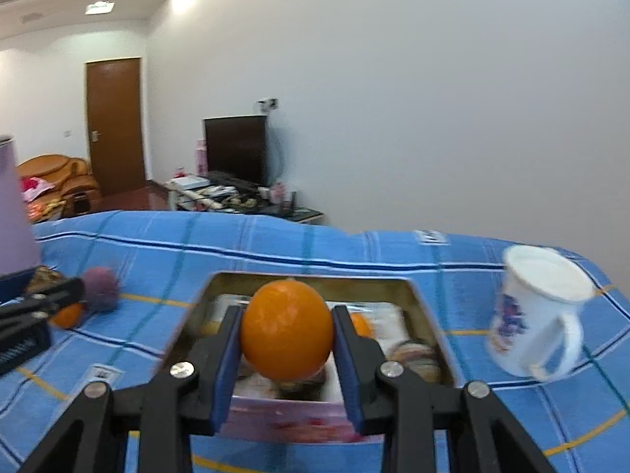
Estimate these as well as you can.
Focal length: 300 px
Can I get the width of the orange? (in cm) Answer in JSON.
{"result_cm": 3.4}
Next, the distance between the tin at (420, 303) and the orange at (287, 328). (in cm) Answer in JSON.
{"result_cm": 18.3}
